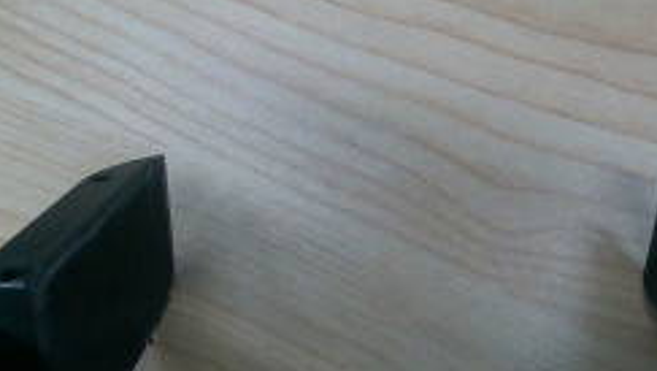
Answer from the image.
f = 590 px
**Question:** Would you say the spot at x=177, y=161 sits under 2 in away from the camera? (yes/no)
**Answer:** No.

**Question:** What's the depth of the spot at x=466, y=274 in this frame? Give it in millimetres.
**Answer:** Its depth is about 103 mm.

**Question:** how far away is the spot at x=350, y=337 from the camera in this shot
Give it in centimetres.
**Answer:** 10.0 cm, roughly.

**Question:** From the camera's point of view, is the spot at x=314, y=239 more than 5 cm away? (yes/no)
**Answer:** Yes.

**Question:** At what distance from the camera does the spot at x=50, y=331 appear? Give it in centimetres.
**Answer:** Estimated at 6.3 cm.

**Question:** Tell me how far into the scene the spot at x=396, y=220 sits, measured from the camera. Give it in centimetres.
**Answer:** 10.7 cm or so.

